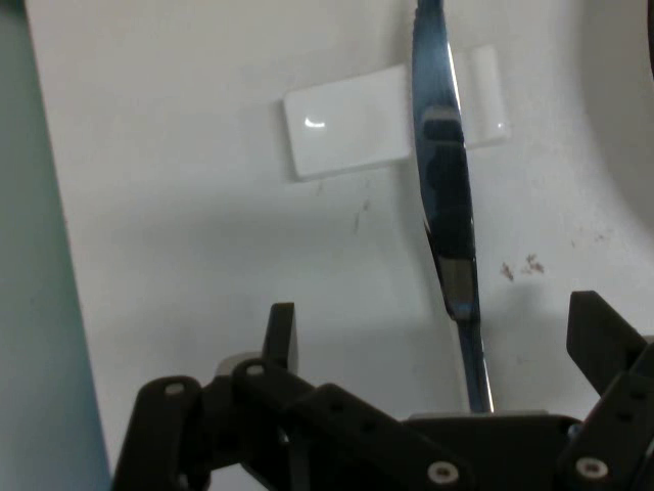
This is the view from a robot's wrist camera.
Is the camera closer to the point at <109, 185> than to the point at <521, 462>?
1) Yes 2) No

2

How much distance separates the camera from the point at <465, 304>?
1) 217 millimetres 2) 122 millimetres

1

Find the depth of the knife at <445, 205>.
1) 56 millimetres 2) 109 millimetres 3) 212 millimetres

3

